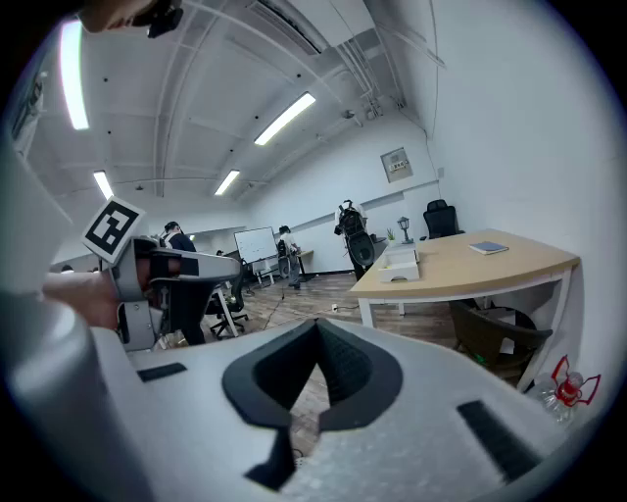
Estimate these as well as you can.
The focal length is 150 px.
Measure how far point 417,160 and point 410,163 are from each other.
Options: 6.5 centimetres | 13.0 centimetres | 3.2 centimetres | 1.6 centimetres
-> 13.0 centimetres
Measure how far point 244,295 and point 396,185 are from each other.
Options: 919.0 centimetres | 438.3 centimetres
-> 438.3 centimetres
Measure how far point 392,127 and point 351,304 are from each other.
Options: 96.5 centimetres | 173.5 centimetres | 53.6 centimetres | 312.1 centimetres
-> 312.1 centimetres
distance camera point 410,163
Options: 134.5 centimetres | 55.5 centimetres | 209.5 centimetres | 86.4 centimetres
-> 209.5 centimetres
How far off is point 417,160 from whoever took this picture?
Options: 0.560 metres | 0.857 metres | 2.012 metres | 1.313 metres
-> 2.012 metres
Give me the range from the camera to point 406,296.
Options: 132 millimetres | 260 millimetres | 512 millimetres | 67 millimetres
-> 512 millimetres
